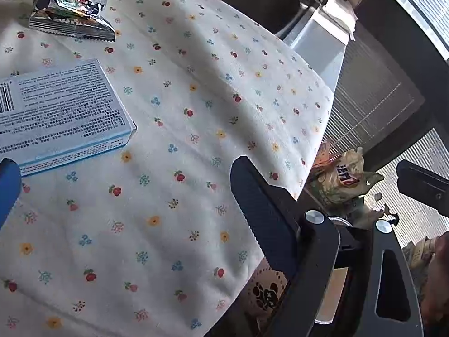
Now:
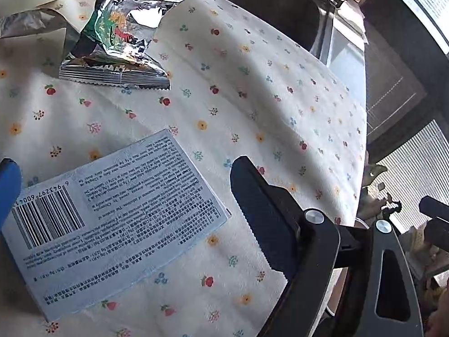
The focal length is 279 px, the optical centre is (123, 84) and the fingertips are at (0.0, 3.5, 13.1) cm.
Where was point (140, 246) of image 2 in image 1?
[50, 130]
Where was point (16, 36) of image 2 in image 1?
out of view
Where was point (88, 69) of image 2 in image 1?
[50, 21]
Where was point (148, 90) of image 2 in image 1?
[96, 41]
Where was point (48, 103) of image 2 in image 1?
[17, 43]
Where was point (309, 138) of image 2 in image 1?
[246, 93]
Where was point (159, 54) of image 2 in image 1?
[114, 18]
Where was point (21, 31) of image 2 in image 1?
out of view
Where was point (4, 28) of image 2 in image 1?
out of view
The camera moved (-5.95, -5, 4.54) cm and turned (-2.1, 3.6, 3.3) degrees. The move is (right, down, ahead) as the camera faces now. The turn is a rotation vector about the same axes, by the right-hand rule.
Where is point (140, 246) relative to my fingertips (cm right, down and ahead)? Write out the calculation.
Match in image 1: (50, 130)
Lens distortion: too large to triangulate
Depth: about 11.3 cm
Right of the camera: about 0.7 cm
Down from the camera: about 7.5 cm
Offset = (right, down, depth) - fingertips = (0.7, 7.5, 11.3) - (0.0, 3.5, 13.1) = (0.7, 4.0, -1.8) cm
Would the fingertips close on that exact spot? no
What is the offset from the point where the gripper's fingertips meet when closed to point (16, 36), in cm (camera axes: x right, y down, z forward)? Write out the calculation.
Match in image 1: out of view, so can't triangulate
Depth: about 19.2 cm
Right of the camera: about -7.9 cm
Down from the camera: about -3.5 cm
Offset = (right, down, depth) - fingertips = (-7.9, -3.5, 19.2) - (0.0, 3.5, 13.1) = (-7.9, -7.0, 6.1) cm
Would the fingertips close on that exact spot? no
